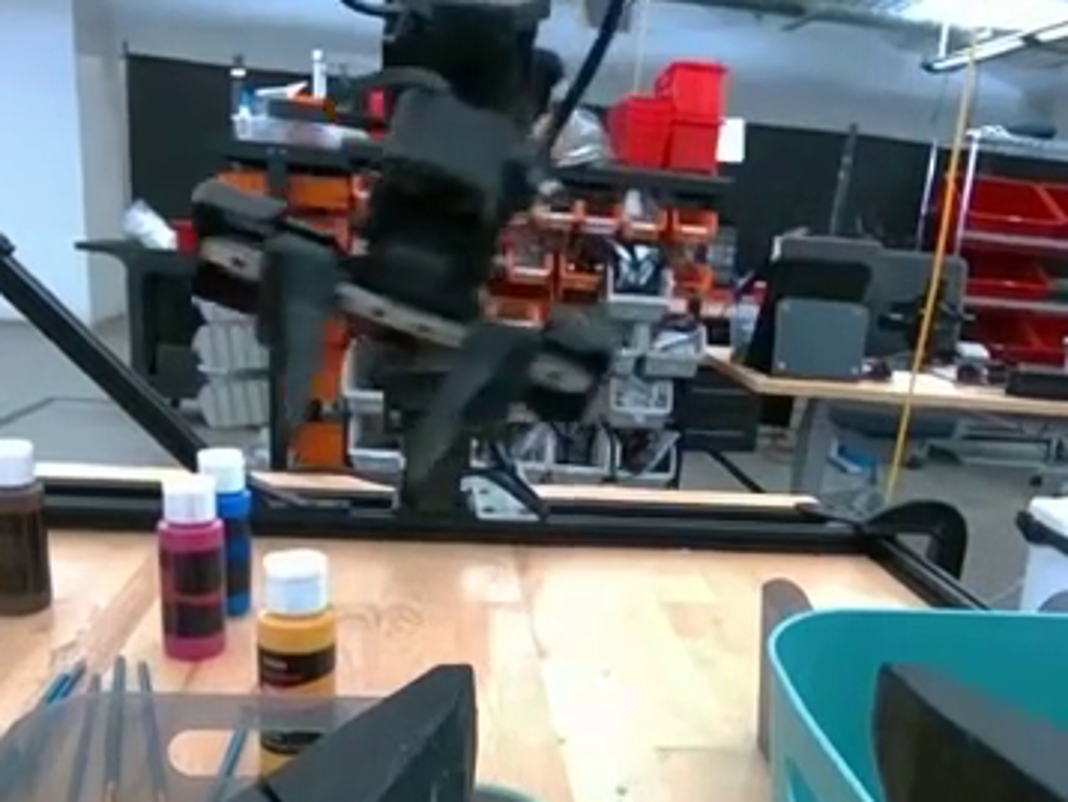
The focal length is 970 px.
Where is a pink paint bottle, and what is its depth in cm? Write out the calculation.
Location: (192, 528)
Endpoints: (188, 476), (197, 659)
Span in the image = sqrt((197 - 188)^2 + (659 - 476)^2) = 183 px
True span ≈ 10.1 cm
Depth = focal length * true span / span in the image = 970 * 10.1 / 183 = 53.5 cm
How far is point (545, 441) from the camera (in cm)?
247.2
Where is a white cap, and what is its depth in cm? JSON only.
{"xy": [291, 570], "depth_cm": 42.6}
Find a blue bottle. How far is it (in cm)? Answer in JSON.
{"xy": [225, 468], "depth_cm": 56.5}
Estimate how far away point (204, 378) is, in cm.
288.0
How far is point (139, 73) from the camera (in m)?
4.610
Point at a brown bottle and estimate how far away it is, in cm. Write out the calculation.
Location: (13, 489)
Endpoints: (5, 442), (22, 615)
Span in the image = sqrt((22 - 5)^2 + (615 - 442)^2) = 174 px
True span ≈ 10.1 cm
Depth = focal length * true span / span in the image = 970 * 10.1 / 174 = 56.3 cm
